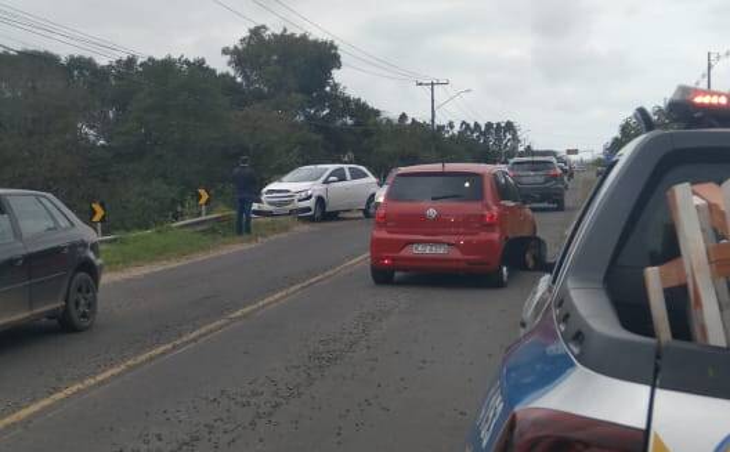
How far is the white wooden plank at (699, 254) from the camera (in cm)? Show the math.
Opposite edges: (699, 184), (699, 341)
Actual span ~ 34.4 cm
Span in the image = 341 - 184 = 157 px
Focal length ~ 910 px
Distance from the camera = focal length * actual span / span in the image = 910 * 34.4 / 157 = 199.4 cm
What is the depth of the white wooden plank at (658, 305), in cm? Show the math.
Opposite edges: (651, 266), (664, 342)
Actual span ~ 17.1 cm
Span in the image = sqrt((664 - 651)**2 + (342 - 266)**2) = 77 px
Distance from the camera = focal length * actual span / span in the image = 910 * 17.1 / 77 = 202.1 cm
